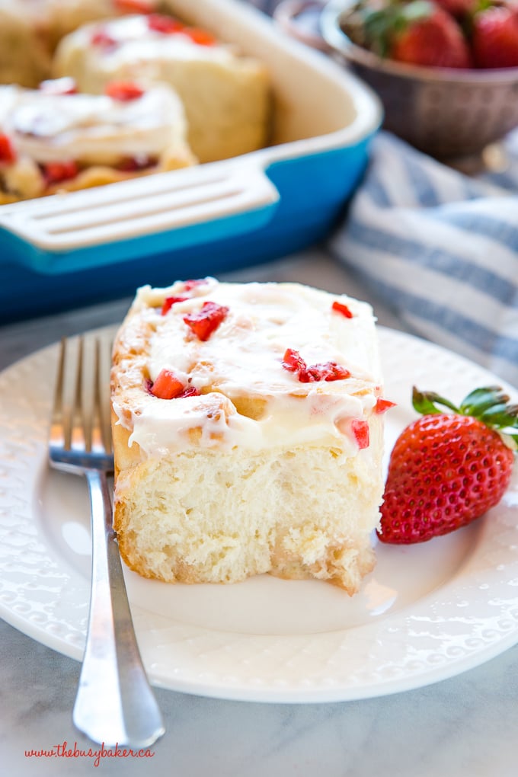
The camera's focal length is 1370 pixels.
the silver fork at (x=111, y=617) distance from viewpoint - 39.4 centimetres
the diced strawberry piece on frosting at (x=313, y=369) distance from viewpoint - 44.1 centimetres
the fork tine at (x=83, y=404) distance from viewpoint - 50.3 centimetres
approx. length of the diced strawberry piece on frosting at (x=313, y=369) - 2.2 centimetres
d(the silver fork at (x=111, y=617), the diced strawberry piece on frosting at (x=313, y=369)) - 10.4 centimetres
